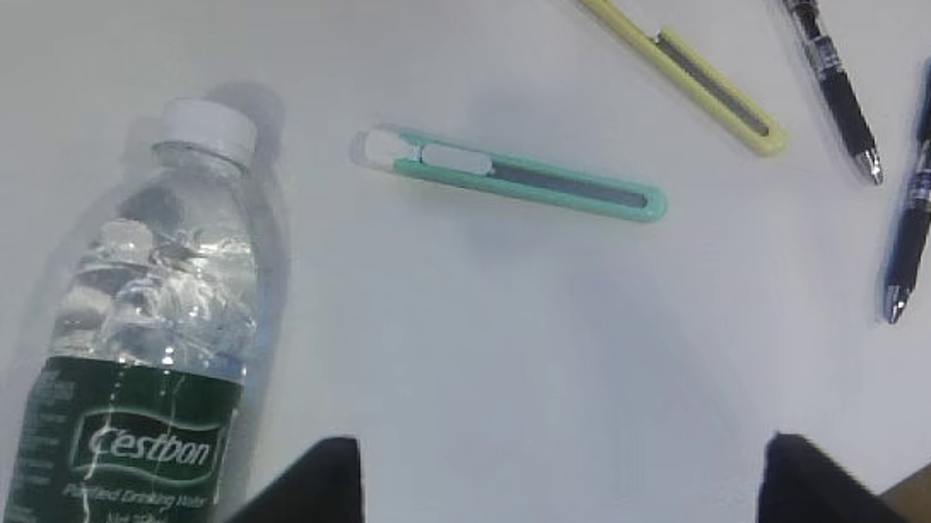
Q1. Is 0.1 m more than the distance from the fingertips to the bottle? True or false?
A1. False

